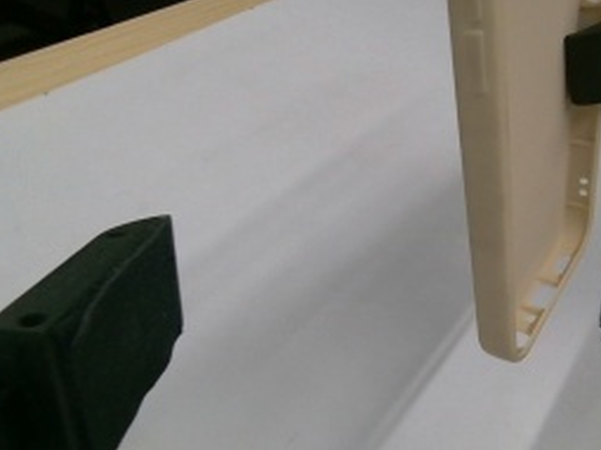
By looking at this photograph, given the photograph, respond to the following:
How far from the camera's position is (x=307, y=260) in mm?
280

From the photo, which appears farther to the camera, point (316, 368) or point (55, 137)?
point (55, 137)

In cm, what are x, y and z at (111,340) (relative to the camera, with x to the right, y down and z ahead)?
(-2.7, 1.7, 7.6)

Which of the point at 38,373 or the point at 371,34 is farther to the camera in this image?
the point at 371,34

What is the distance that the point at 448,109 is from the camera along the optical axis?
0.39 m

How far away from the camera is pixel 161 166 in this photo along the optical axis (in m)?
0.33

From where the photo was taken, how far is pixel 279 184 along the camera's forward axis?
1.060 ft

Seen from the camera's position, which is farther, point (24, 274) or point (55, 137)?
point (55, 137)

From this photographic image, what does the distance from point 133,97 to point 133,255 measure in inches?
12.98

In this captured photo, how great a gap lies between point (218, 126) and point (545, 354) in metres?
0.25

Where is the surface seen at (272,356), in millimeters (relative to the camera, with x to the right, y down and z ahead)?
(-12, 61, 239)

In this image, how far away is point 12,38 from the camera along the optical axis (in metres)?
1.73

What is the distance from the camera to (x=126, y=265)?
80mm

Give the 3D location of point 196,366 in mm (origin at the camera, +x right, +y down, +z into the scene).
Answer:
(-46, 64, 235)

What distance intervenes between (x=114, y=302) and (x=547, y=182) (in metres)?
0.13

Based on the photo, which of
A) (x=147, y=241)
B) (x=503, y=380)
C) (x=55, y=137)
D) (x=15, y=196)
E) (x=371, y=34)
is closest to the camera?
(x=147, y=241)

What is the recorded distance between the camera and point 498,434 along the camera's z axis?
21.1cm

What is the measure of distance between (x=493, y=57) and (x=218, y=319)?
18.8cm

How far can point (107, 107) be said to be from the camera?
376mm

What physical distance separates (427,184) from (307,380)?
0.16m

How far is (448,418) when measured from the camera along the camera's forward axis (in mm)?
217

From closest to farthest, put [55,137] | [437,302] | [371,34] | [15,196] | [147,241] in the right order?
[147,241], [437,302], [15,196], [55,137], [371,34]

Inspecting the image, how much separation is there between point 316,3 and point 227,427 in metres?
0.43
